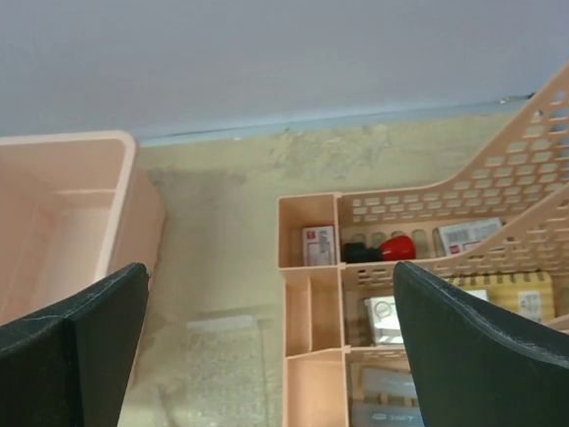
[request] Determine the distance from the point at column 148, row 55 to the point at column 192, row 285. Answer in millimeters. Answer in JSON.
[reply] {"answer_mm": 289}
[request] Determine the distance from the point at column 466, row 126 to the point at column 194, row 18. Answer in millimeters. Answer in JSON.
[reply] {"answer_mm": 371}
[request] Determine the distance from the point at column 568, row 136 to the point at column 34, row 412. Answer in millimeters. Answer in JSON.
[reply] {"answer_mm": 430}
